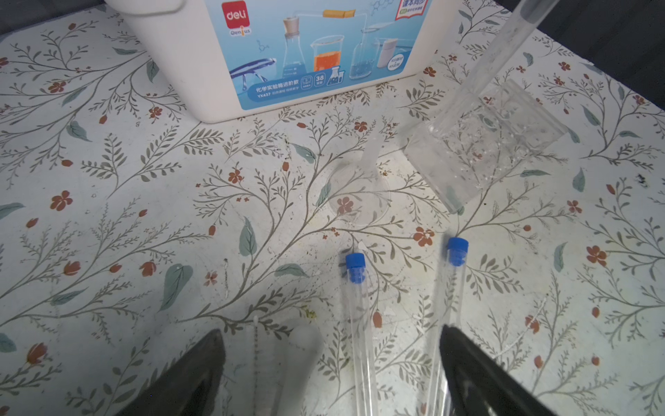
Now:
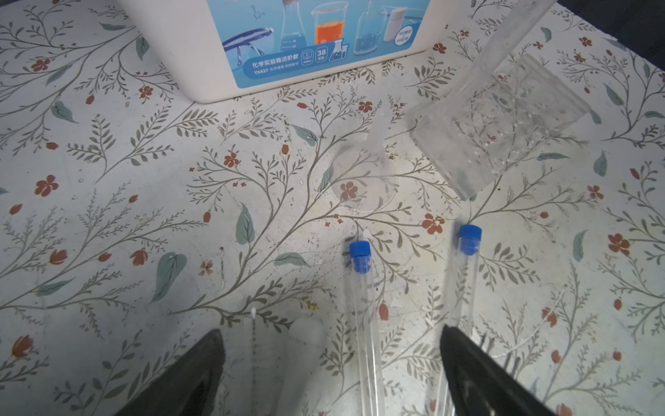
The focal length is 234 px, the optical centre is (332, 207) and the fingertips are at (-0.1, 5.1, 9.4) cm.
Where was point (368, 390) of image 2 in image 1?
[363, 394]
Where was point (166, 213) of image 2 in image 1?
[174, 226]
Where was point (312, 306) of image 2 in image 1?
[310, 314]
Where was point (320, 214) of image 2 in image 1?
[318, 227]
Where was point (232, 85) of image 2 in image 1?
[237, 107]
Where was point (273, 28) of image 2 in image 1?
[276, 59]
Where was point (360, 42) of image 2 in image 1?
[355, 68]
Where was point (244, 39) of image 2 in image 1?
[249, 68]
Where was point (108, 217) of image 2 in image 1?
[119, 231]
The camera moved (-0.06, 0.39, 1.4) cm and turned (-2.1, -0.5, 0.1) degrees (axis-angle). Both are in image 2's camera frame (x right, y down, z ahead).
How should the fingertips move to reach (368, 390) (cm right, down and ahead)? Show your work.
Match in image 1: (363, 394)
Lens distortion: small
With the camera's turn undone = (363, 394) rotated by (2.1, 0.5, -0.1) degrees = (364, 380)
Disparity in y = 380 - 390 = -10 px
Pixels from centre = 380 - 207 = 173 px
Depth = (focal length * move down - pixels from centre * move ahead) / disparity = (234 * 0.39 - 173 * 1.4) / (-10) = (91.26 - 242.2) / (-10) = -150.94 / (-10) = 15.1 cm
Right of the camera ~ 2.3 cm
Down from the camera ~ 11.0 cm
Offset = (right, down, depth) - fingertips = (2.3, 11.0, 15.1) - (-0.1, 5.1, 9.4) = (2.4, 5.9, 5.7) cm
Between the fingers? no
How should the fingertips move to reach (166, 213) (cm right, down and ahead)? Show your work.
Match in image 1: (174, 226)
Lens distortion: small
With the camera's turn undone = (174, 226) rotated by (2.1, 0.5, -0.1) degrees = (177, 218)
Disparity in x = 177 - 166 = 11 px
Pixels from centre = 177 - 332 = -155 px
Depth = (focal length * move right - pixels from centre * move ahead) / disparity = (234 * (-0.06) - (-155) * 1.4) / 11 = (-14.04 - (-217)) / 11 = 202.96 / 11 = 18.5 cm
Right of the camera = (x - centre x) * depth / focal length = (166 - 332) * 18.5 / 234 = -13.1 cm
Down from the camera = (y - centre y) * depth / focal length = (213 - 207) * 18.5 / 234 = 0.5 cm
Offset = (right, down, depth) - fingertips = (-13.1, 0.5, 18.5) - (-0.1, 5.1, 9.4) = (-13.0, -4.6, 9.1) cm
Between the fingers? no
